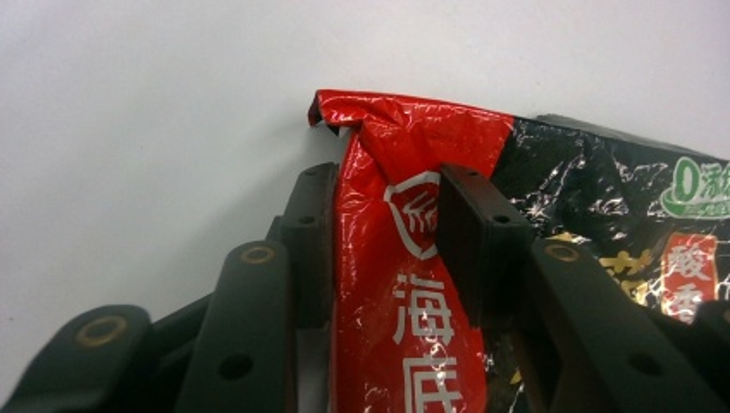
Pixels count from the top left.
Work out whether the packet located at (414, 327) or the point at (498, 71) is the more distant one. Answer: The point at (498, 71).
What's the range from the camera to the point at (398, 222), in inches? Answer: 3 inches.
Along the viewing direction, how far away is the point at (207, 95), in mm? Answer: 110 millimetres.
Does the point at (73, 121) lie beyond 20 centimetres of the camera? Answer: No.
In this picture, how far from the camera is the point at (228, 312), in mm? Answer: 57 millimetres.
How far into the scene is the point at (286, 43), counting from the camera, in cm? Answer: 12 centimetres.
